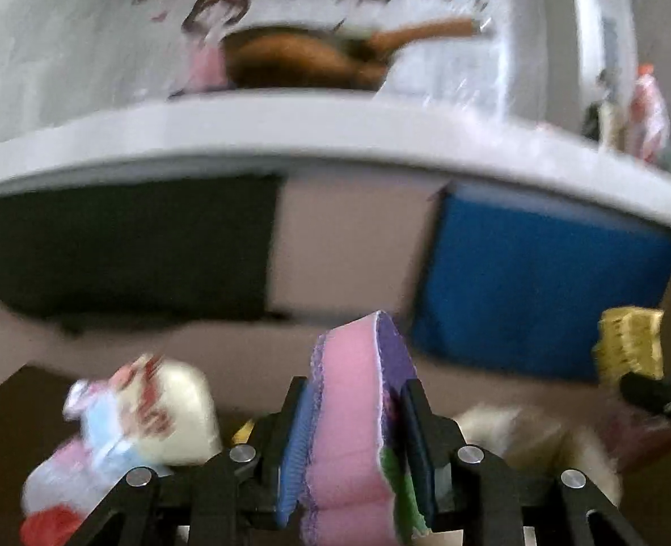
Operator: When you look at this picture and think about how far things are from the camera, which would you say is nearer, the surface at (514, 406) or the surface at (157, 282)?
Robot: surface at (157, 282)
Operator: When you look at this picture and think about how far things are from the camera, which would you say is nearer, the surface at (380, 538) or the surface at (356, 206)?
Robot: surface at (380, 538)
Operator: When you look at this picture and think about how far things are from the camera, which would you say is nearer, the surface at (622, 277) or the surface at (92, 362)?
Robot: surface at (622, 277)
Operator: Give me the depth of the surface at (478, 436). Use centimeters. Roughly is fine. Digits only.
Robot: 34
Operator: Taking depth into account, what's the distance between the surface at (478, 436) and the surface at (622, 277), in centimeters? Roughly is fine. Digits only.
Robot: 26
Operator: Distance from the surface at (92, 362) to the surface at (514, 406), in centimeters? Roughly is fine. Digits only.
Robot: 57
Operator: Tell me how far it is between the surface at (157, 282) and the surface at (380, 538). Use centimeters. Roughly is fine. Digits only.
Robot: 33
